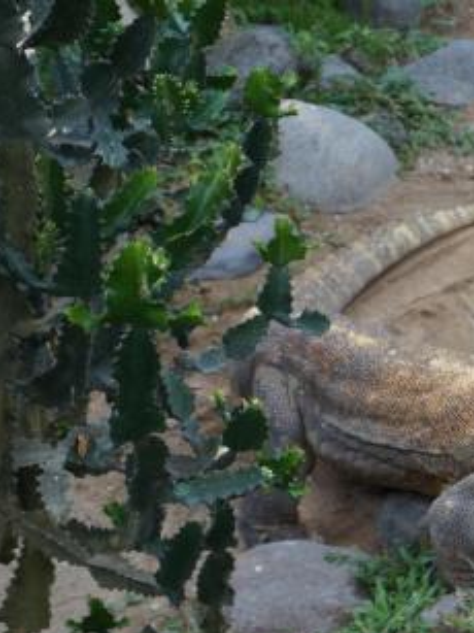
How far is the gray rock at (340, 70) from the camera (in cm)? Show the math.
Edges: (317, 75), (362, 75)
True size ≈ 29.8 cm
Apparent size = 362 − 317 = 45 px
Focal length ≈ 1490 px
Depth = focal length × true size / apparent size = 1490 × 29.8 / 45 = 986.7 cm
